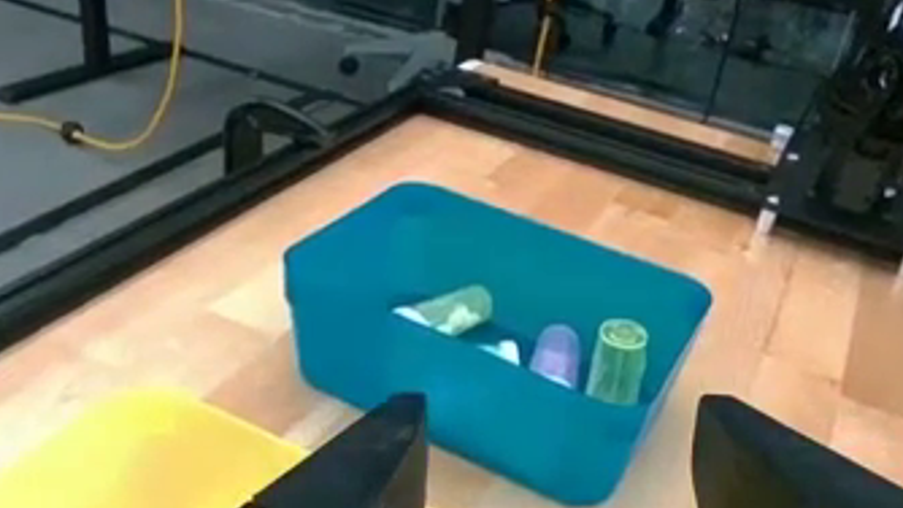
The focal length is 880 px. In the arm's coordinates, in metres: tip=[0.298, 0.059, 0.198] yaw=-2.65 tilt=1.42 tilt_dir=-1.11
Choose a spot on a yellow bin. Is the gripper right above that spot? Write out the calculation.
Yellow bin: pixel (133, 482)
Spot straight below the gripper: below the picture
Error right in the picture ≈ -0.109 m
Error up in the picture ≈ 0.164 m
Picture right, in the arm's axes = (cos(yaw), sin(yaw)) = (cos(-2.65), sin(-2.65)) = (-0.882, -0.472)
Picture up, in the arm's axes = (-sin(yaw), cos(yaw)) = (0.472, -0.882)
Move = error right × picture right + error up × picture up = -0.109 × (-0.882, -0.472) + 0.164 × (0.472, -0.882) = (0.174, -0.093) m
Target = tip + move = (0.298, 0.059) + (0.174, -0.093) = (0.472, -0.034) m
Length of the move = √(0.174² + (-0.093)²) = 0.197 m
Lined up (within 0.02 m)? 0.197 ≥ 0.02, so no
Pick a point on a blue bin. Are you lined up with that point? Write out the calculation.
Blue bin: pixel (423, 244)
Spot straight below the gripper: below the picture
Error right in the picture ≈ -0.016 m
Error up in the picture ≈ 0.377 m
Picture right, in the arm's axes = (cos(yaw), sin(yaw)) = (cos(-2.65), sin(-2.65)) = (-0.882, -0.472)
Picture up, in the arm's axes = (-sin(yaw), cos(yaw)) = (0.472, -0.882)
Move = error right × picture right + error up × picture up = -0.016 × (-0.882, -0.472) + 0.377 × (0.472, -0.882) = (0.192, -0.325) m
Target = tip + move = (0.298, 0.059) + (0.192, -0.325) = (0.490, -0.266) m
Length of the move = √(0.192² + (-0.325)²) = 0.377 m
Lined up (within 0.02 m)? 0.377 ≥ 0.02, so no
